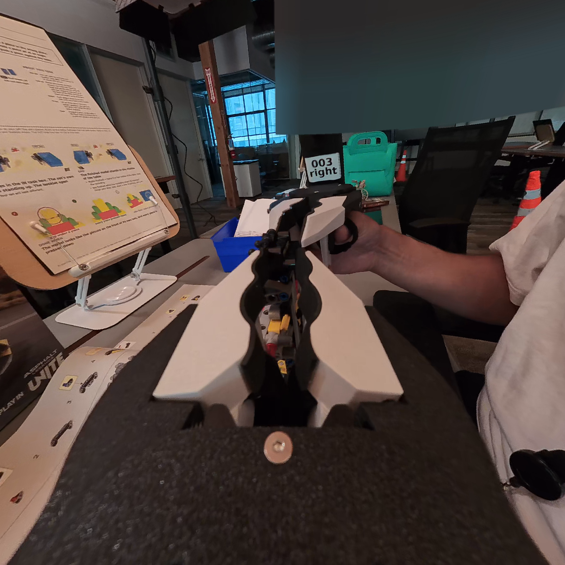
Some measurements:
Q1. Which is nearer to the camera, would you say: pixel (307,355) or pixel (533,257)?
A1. pixel (307,355)

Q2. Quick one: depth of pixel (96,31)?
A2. 338.4 cm

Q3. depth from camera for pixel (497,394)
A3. 26.5 cm

